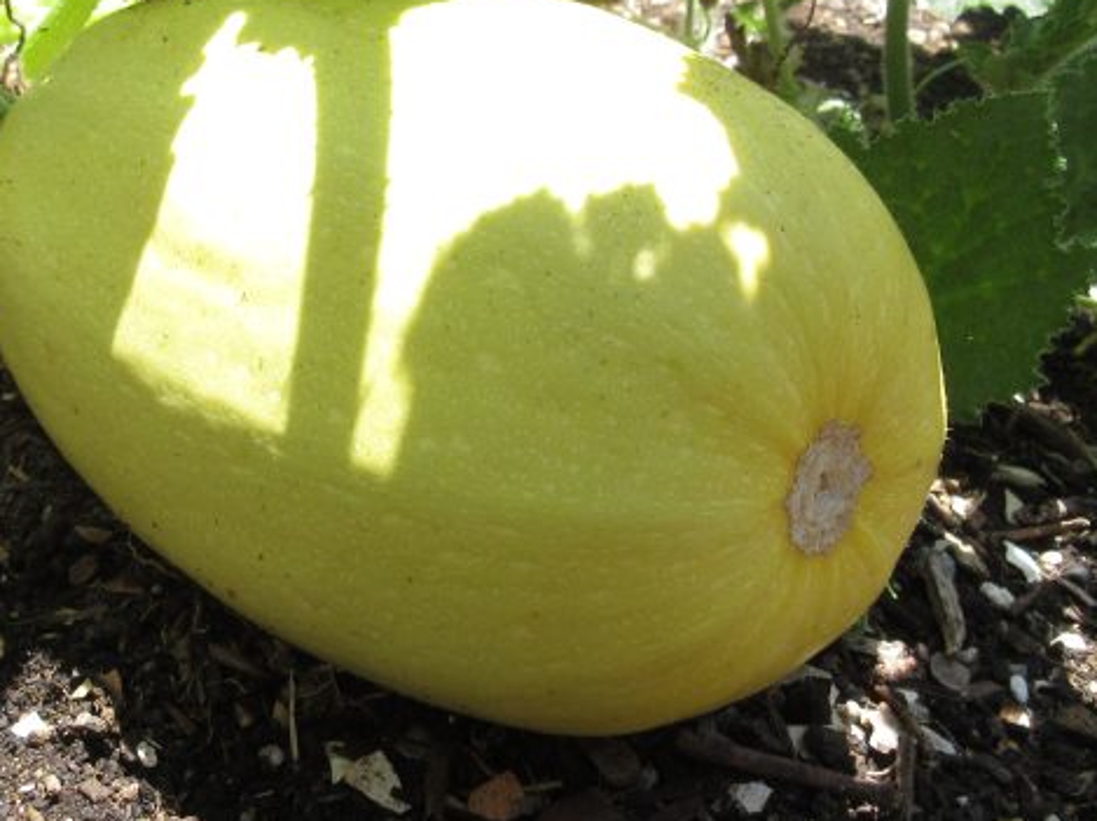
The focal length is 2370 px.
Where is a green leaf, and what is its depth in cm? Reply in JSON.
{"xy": [983, 239], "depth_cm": 62.7}
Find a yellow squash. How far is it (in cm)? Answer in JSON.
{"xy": [468, 340], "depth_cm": 52.6}
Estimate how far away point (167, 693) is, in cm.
58.7
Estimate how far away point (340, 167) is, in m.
0.547
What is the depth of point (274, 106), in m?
0.564
